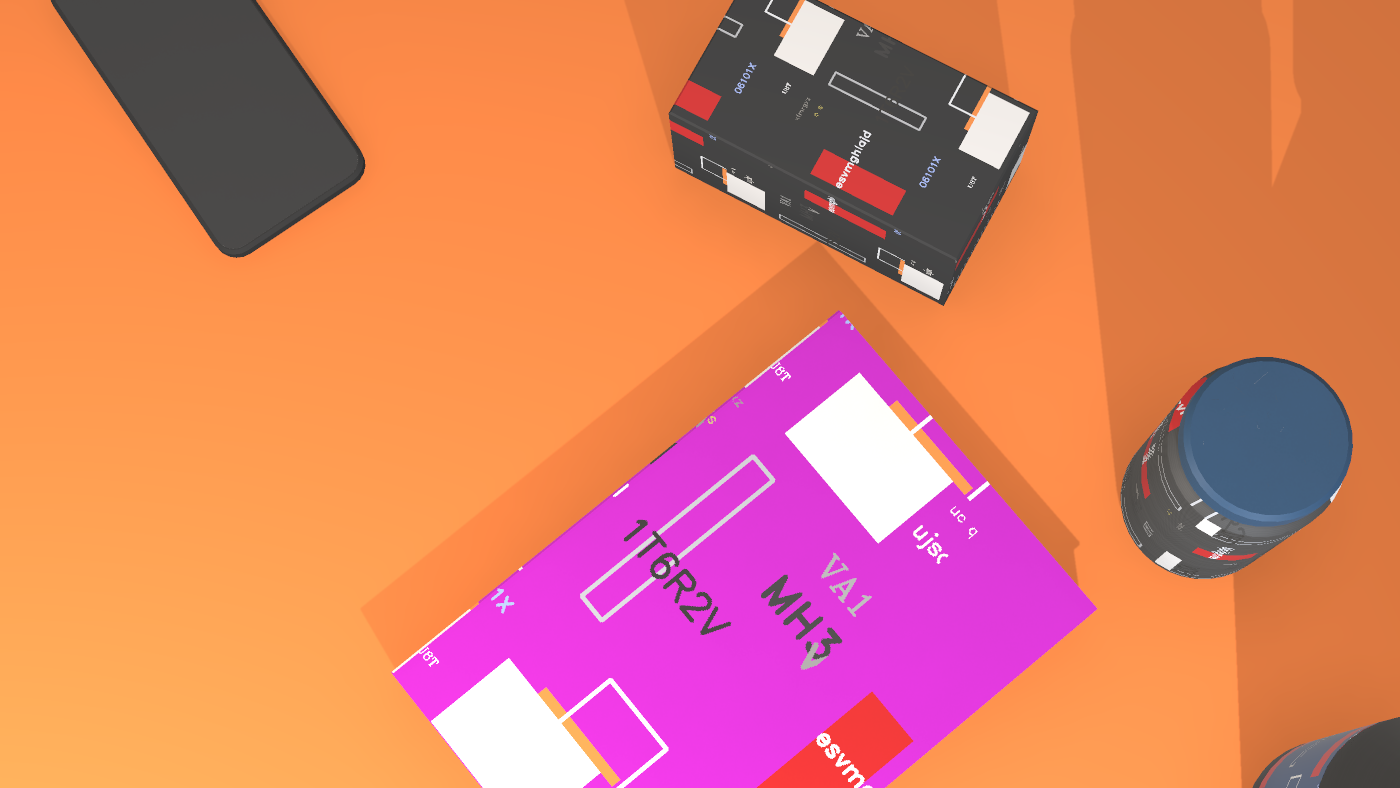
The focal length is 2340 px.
Query: Depth reading at the spot at x=923, y=260?
Result: 0.909 meters
Query: Could you estimate how far the jar located at x=1236, y=467 is from the camera?
Result: 0.800 meters
Query: Could you work out the distance between the spot at x=923, y=260 and the jar located at x=1236, y=467?
Result: 0.165 meters
Query: What is the depth value of the spot at x=1388, y=226?
Result: 0.958 meters
